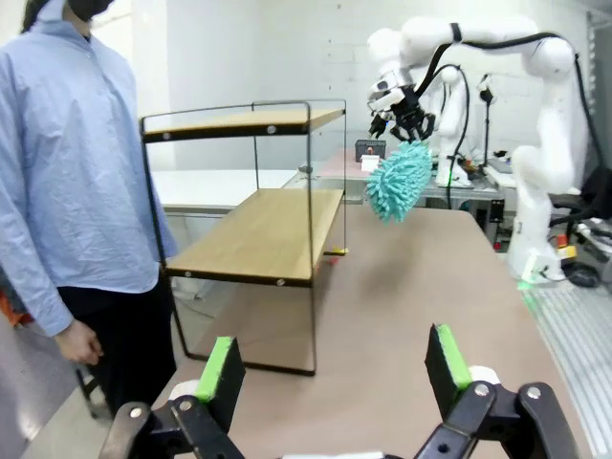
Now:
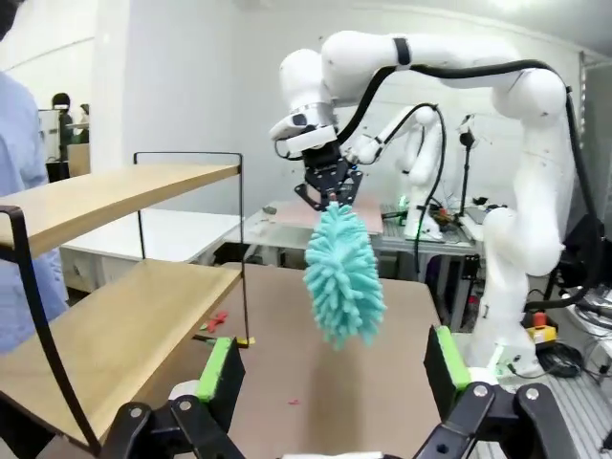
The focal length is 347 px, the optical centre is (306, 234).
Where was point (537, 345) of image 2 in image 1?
[562, 261]
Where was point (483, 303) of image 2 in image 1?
[516, 221]
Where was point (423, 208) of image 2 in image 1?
[452, 158]
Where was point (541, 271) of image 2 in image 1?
[561, 190]
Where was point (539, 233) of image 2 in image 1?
[557, 161]
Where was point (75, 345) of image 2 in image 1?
[248, 237]
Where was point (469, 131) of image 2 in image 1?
[487, 89]
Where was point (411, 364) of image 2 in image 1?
[471, 261]
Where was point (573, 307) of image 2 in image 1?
[588, 232]
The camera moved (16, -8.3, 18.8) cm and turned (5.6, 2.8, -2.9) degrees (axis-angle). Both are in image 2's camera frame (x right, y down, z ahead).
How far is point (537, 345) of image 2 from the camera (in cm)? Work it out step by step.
Match in image 1: (562, 261)
Lens distortion: too large to triangulate
Estimated depth ≈ 76.8 cm
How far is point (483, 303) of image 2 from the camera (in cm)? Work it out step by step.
Match in image 1: (516, 221)
Lens distortion: too large to triangulate
Estimated depth ≈ 75.2 cm
